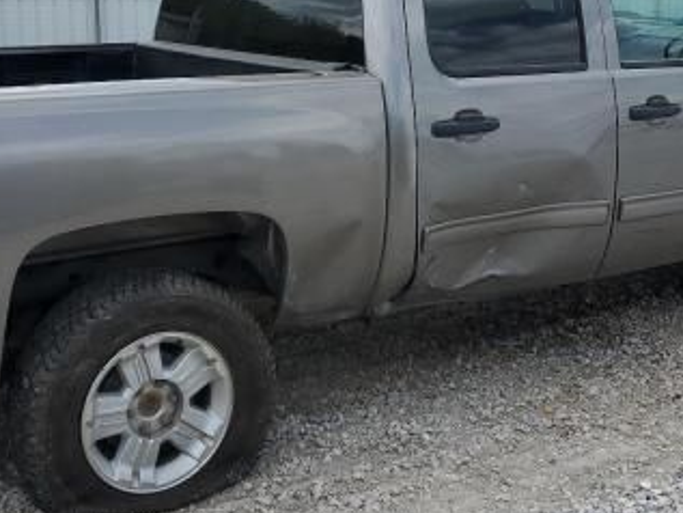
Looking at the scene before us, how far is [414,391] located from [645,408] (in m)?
0.88

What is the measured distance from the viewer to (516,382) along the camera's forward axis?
4.63 m

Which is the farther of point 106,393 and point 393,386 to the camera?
point 393,386

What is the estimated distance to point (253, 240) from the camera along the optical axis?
364cm

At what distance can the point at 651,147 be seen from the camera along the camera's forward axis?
4.42m

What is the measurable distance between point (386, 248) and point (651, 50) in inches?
61.7

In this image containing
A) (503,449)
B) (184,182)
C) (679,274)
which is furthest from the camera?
(679,274)

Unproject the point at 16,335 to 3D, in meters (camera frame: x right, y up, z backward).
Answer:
(-0.98, -0.24, -3.35)

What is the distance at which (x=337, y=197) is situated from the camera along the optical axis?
3551 mm

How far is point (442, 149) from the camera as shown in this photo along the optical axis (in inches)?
148

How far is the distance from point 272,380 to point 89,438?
24.3 inches

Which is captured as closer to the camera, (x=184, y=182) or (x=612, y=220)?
(x=184, y=182)

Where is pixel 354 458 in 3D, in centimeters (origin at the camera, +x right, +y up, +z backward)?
(4, -69, -392)

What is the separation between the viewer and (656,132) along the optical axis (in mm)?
4428

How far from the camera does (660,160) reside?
447cm

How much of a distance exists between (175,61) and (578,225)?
1.78 m

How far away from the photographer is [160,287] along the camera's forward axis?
10.9 ft

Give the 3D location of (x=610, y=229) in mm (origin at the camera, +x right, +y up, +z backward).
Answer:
(1037, 107, -4393)

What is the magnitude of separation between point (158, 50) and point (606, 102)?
6.28 ft

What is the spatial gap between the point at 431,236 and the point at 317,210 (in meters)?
0.49

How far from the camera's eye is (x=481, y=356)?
193 inches

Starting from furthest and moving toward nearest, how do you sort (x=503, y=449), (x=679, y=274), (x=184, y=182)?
1. (x=679, y=274)
2. (x=503, y=449)
3. (x=184, y=182)

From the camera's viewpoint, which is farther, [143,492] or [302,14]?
[302,14]
